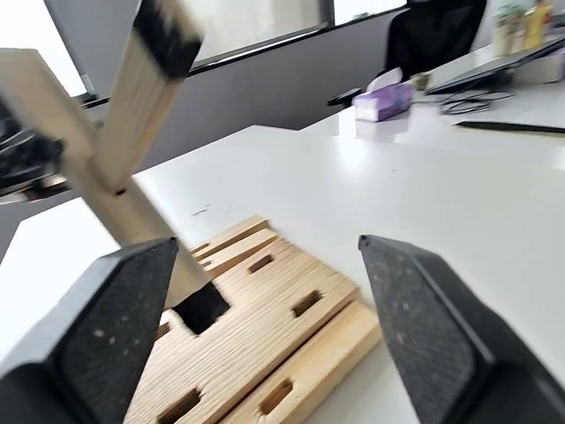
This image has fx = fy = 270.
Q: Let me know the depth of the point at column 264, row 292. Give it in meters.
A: 0.283 m.
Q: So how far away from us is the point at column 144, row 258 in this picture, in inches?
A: 3.2 in.
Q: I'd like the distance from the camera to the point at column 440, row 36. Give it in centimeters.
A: 141.4 cm.
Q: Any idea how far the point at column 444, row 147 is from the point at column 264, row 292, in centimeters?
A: 45.2 cm.
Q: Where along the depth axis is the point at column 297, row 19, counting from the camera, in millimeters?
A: 1686 mm.
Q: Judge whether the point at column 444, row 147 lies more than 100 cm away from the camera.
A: No.
